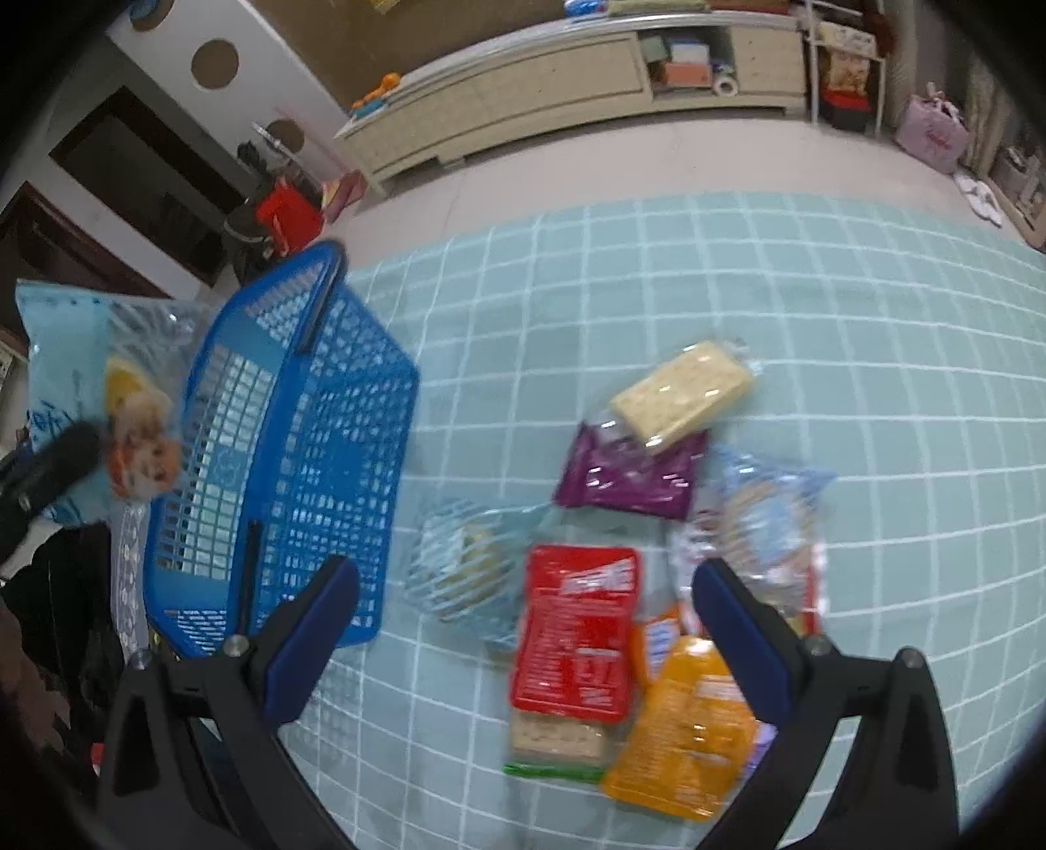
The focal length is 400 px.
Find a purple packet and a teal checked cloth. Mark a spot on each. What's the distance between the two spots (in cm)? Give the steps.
Purple packet: at (631, 475), depth ≈ 20.9 cm
Teal checked cloth: at (818, 327), depth ≈ 20.4 cm
Offset in the image plane ≈ 16.5 cm
Depth offset = 20.9 - 20.4 = 0.5 cm
Straight-line distance = √(offset in the image plane² + depth offset²) = √(16.5² + 0.5²) = 16.5 cm
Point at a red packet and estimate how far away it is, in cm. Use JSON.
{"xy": [579, 628], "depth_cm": 18.1}
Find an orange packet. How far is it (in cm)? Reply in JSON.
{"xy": [687, 726], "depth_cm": 14.0}
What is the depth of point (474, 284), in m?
0.320
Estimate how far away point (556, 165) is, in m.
1.039
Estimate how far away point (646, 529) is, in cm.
20.9
